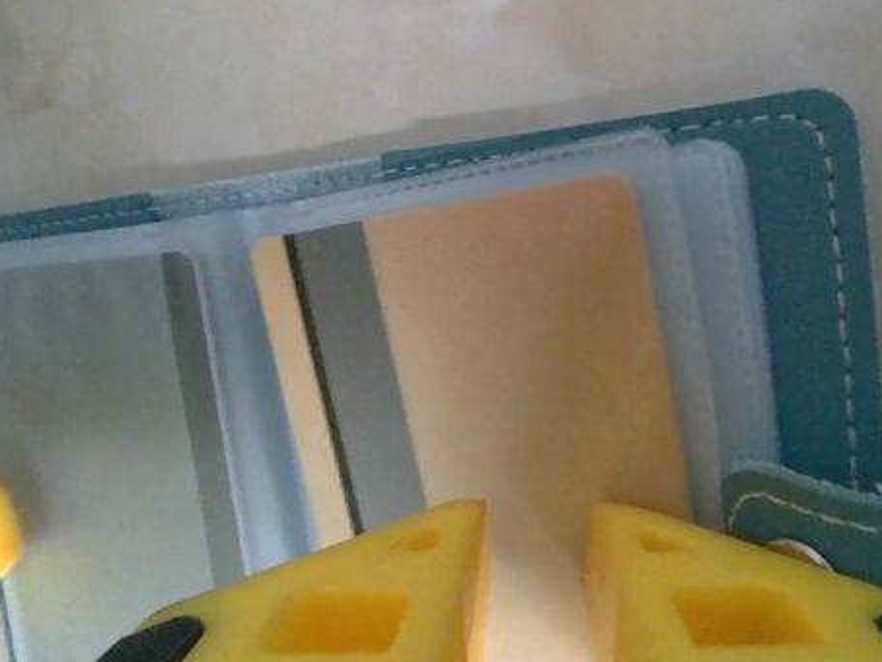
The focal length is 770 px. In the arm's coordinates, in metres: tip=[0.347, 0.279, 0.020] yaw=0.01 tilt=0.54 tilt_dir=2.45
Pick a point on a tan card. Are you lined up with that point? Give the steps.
Tan card: at (505, 359)
Spot straight below the gripper: (553, 533)
Error right in the picture ≈ -0.005 m
Error up in the picture ≈ 0.022 m
Picture right, in the arm's axes = (cos(yaw), sin(yaw)) = (cos(0.01), sin(0.01)) = (1.000, 0.010)
Picture up, in the arm's axes = (-sin(yaw), cos(yaw)) = (-0.010, 1.000)
Move = error right × picture right + error up × picture up = -0.005 × (1.000, 0.010) + 0.022 × (-0.010, 1.000) = (-0.005, 0.022) m
New position = tip + move = (0.347, 0.279) + (-0.005, 0.022) = (0.342, 0.301) m
Distance to move = √((-0.005)² + 0.022²) = 0.023 m
Lined up (within 0.02 m)? 0.023 ≥ 0.02, so no
